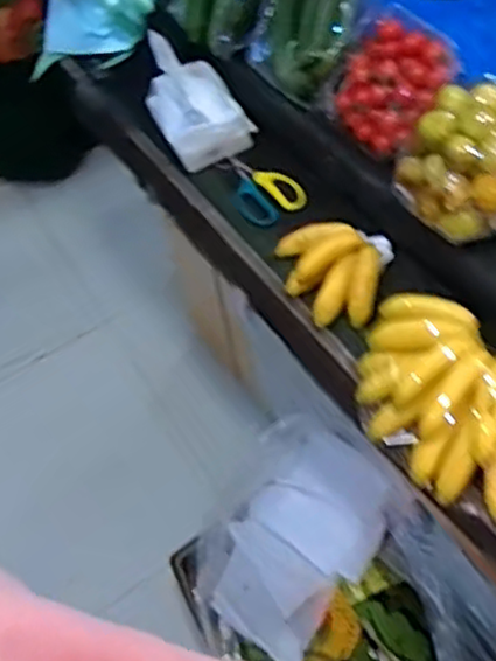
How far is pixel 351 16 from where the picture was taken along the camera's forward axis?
3.022ft

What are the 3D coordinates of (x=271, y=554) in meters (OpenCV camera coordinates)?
(0.042, 0.355, 1.339)

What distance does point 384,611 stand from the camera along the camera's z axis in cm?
129.5

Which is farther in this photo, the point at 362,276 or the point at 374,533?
the point at 374,533

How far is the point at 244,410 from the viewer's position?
73.95 inches

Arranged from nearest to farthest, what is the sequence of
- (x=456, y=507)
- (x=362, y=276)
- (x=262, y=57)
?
1. (x=456, y=507)
2. (x=362, y=276)
3. (x=262, y=57)

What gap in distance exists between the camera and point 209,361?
1914 mm

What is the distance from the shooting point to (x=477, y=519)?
2.373ft

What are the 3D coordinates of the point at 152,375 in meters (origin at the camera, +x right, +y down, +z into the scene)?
(-0.236, 0.104, 2.041)

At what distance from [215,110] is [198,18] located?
0.136 metres

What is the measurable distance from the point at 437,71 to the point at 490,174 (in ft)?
0.546

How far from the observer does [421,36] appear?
2.747 ft

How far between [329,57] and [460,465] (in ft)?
1.646

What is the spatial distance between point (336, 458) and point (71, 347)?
3.460ft

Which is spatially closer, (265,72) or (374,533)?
(265,72)

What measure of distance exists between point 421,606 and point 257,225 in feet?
2.306

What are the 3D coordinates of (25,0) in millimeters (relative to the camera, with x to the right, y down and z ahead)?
(-549, -819, 1918)

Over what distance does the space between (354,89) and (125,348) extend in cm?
132.0

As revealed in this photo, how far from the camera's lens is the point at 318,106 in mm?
961

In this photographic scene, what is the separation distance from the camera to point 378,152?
899 mm

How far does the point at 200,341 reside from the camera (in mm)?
1911

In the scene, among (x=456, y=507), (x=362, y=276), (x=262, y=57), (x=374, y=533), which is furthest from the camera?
(x=374, y=533)
